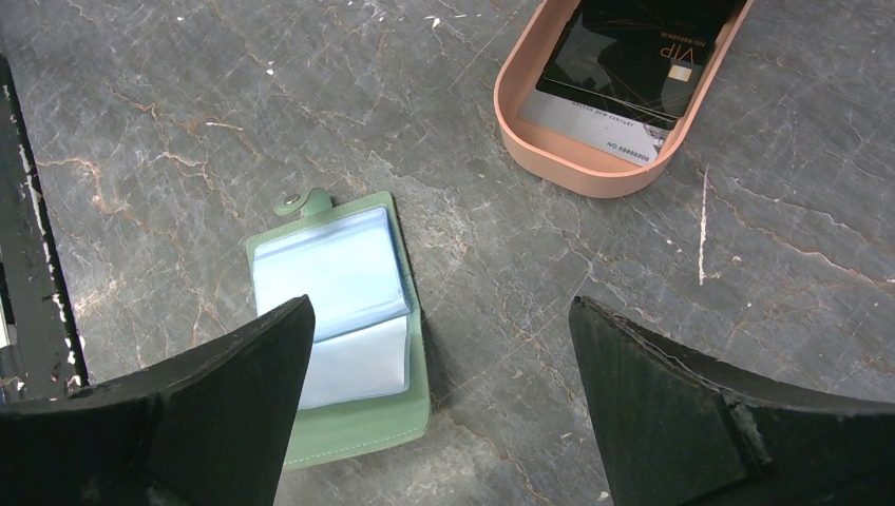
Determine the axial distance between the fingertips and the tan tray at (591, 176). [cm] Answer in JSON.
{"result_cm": 9.2}

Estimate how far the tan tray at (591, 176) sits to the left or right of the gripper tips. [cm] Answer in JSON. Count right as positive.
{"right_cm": 7.4}

